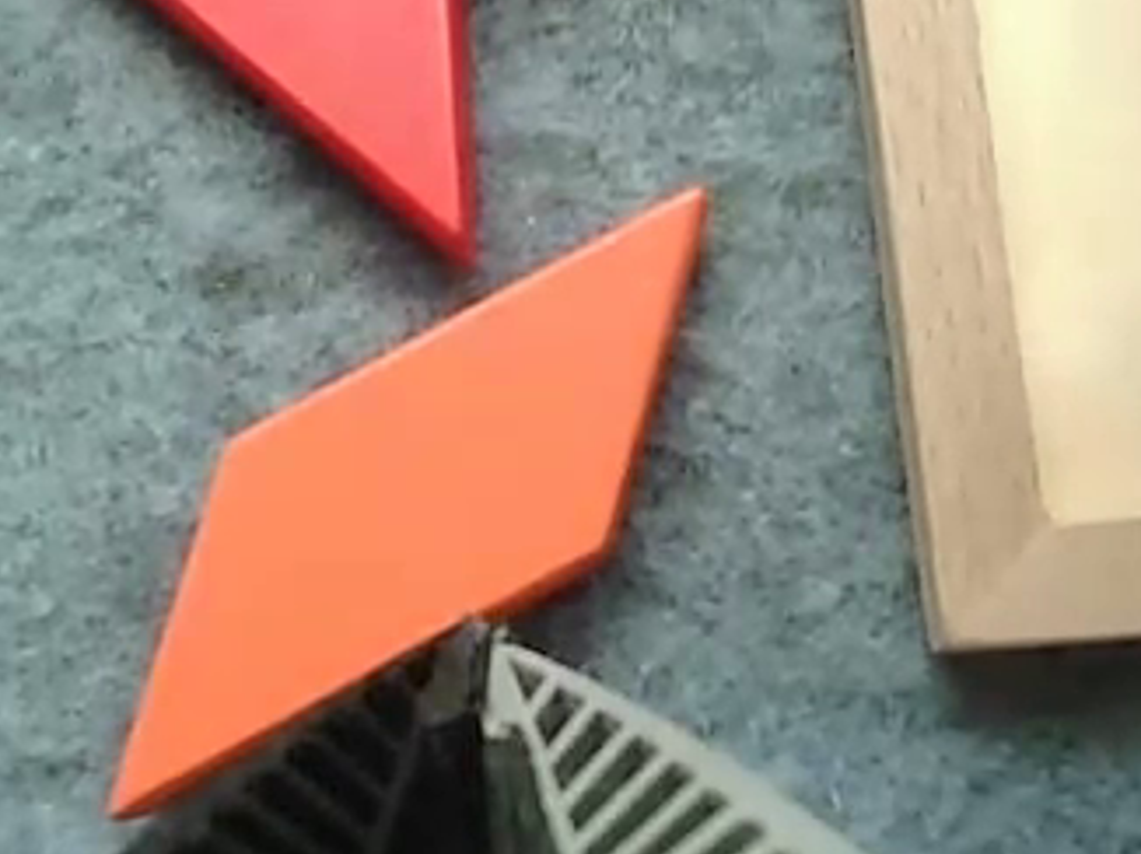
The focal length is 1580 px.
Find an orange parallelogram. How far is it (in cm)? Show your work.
Position in the image: (446, 484)
Edge pixels: (339, 379), (469, 615)
Apparent size = √((469 − 339)² + (615 − 379)²) = 269 px
Actual size ≈ 2.4 cm
Depth = focal length × actual size / apparent size = 1580 × 2.4 / 269 = 14.1 cm
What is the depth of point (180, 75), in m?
0.157
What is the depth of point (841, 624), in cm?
14.1
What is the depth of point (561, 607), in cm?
14.3
